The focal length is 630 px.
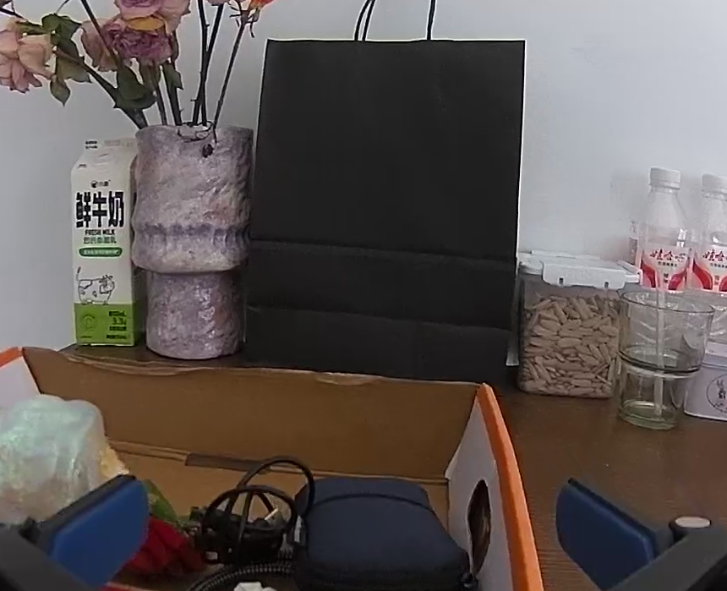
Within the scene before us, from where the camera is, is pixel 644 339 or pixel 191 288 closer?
pixel 644 339

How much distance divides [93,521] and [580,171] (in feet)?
2.056

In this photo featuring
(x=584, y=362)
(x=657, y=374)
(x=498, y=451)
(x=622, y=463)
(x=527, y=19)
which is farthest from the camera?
(x=527, y=19)

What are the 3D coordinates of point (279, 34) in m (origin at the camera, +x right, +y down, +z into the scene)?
(-0.094, -0.297, 0.666)

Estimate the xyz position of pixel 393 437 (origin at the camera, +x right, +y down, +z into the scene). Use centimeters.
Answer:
(1.9, 8.9, 38.9)

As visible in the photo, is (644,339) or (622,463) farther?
(644,339)

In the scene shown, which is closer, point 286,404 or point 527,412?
point 286,404

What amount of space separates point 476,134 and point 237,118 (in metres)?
0.288

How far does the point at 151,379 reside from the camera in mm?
399

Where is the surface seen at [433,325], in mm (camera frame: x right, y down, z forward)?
(64, 28, 577)

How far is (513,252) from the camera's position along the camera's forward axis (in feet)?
1.791

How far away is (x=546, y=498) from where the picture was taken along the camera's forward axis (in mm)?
379

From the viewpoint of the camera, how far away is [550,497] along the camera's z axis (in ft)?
1.246

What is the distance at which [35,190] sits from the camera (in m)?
0.766

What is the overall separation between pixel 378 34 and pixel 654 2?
30.9cm

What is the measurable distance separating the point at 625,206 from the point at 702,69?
18.4 cm

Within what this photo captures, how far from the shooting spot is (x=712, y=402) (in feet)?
1.684

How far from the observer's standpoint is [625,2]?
590mm

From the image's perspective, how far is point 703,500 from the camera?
36.8 centimetres

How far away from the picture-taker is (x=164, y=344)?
645 millimetres

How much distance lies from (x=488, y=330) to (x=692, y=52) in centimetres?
38.8

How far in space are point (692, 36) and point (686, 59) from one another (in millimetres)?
29

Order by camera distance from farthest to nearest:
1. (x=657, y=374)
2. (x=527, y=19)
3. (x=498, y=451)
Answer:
1. (x=527, y=19)
2. (x=657, y=374)
3. (x=498, y=451)
